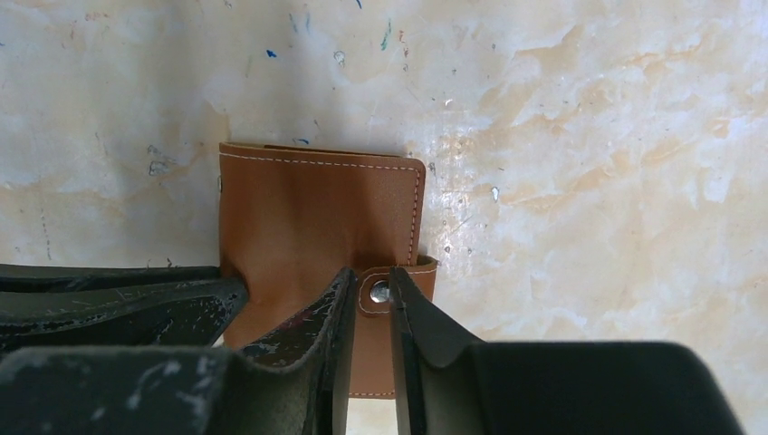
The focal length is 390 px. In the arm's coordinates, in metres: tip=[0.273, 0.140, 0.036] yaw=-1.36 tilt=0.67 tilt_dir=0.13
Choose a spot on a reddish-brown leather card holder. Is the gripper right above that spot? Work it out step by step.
Reddish-brown leather card holder: pixel (321, 213)
Where the gripper would land: (372, 263)
Gap right in the image ≈ -0.020 m
Gap up in the image ≈ 0.021 m
Image right, in the arm's axes = (cos(yaw), sin(yaw)) = (cos(-1.36), sin(-1.36)) = (0.209, -0.978)
Image up, in the arm's axes = (-sin(yaw), cos(yaw)) = (0.978, 0.209)
Move = gap right * image right + gap up * image up = -0.020 * (0.209, -0.978) + 0.021 * (0.978, 0.209) = (0.016, 0.024) m
New position = tip + move = (0.273, 0.140) + (0.016, 0.024) = (0.289, 0.164) m
Distance to move = sqrt(0.016^2 + 0.024^2) = 0.029 m
Lined up (within 0.02 m)? 0.029 >= 0.02, so no
